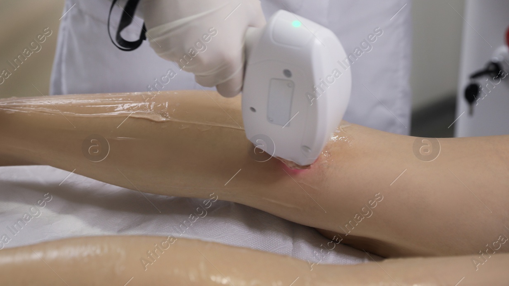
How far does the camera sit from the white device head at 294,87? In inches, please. Roughly 19 inches.
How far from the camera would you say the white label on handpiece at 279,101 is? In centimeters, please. Roughly 49 centimeters.
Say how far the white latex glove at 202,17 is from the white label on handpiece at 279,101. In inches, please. Roughly 4 inches.
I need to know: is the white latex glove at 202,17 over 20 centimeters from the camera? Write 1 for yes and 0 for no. 1
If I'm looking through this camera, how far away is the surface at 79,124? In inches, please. Roughly 25 inches.
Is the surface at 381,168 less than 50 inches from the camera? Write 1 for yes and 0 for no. 1
